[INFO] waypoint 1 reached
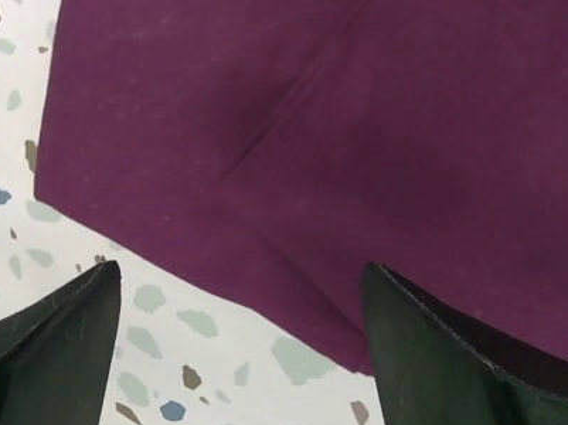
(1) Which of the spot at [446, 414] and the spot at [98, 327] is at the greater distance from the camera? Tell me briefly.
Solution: The spot at [98, 327] sits farther back.
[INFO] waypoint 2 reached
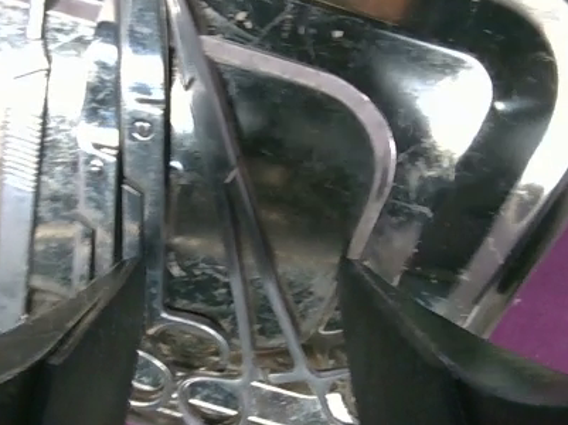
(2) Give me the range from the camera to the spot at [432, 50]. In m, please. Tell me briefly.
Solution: 0.120 m.
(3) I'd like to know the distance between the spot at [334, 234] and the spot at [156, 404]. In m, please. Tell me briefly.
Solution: approx 0.091 m
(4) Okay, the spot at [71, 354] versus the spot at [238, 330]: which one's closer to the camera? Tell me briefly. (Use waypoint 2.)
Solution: The spot at [71, 354] is nearer.
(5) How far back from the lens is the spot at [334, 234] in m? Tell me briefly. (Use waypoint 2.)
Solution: The spot at [334, 234] sits about 0.148 m away.
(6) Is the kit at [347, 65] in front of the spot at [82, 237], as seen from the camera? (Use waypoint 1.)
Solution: Yes.
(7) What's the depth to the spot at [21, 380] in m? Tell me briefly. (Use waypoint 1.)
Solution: The camera is 0.080 m from the spot at [21, 380].
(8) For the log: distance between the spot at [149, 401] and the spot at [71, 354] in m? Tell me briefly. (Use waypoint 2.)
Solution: They're about 0.111 m apart.
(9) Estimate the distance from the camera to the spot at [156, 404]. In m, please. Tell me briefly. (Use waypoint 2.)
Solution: Looks like 0.188 m.
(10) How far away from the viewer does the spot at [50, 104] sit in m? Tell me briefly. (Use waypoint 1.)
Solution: Around 0.232 m.
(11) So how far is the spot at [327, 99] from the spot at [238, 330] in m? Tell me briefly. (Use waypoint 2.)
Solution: The distance is about 0.078 m.
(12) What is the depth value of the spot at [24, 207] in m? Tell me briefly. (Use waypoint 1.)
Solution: 0.274 m.
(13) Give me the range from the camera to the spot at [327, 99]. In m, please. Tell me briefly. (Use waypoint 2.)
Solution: 0.128 m.
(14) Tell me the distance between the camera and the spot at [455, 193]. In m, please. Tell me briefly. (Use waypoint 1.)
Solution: The depth is 0.182 m.
